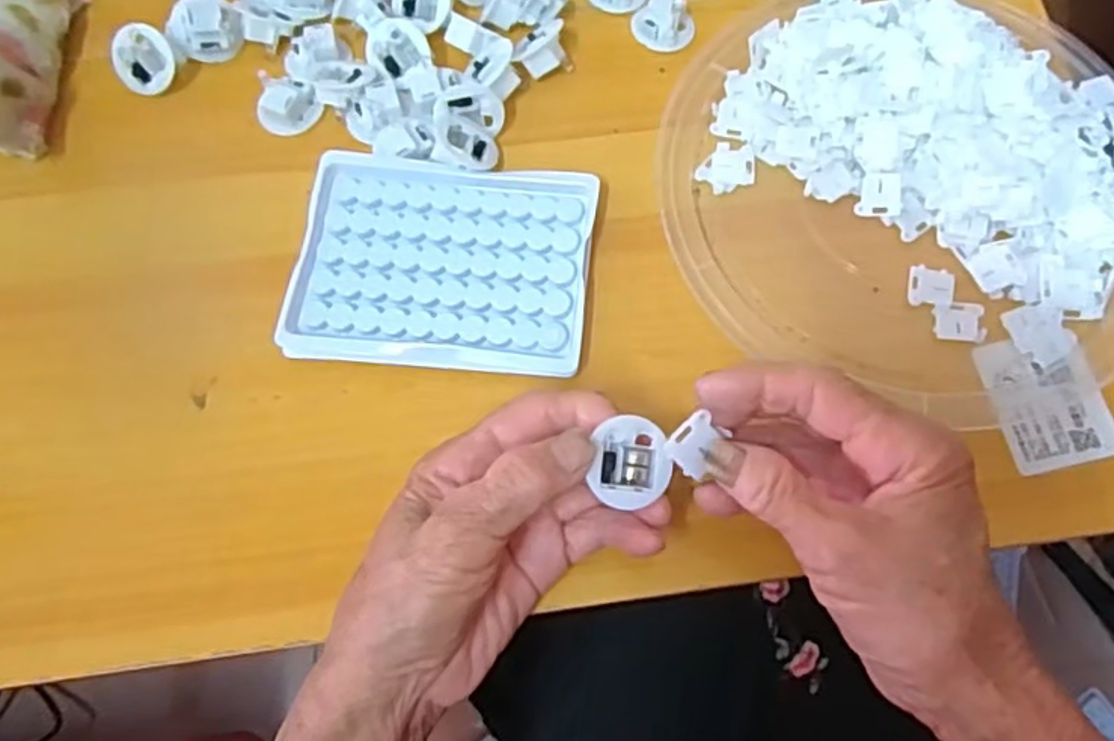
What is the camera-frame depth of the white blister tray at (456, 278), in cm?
37.6
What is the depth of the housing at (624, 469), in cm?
30.4
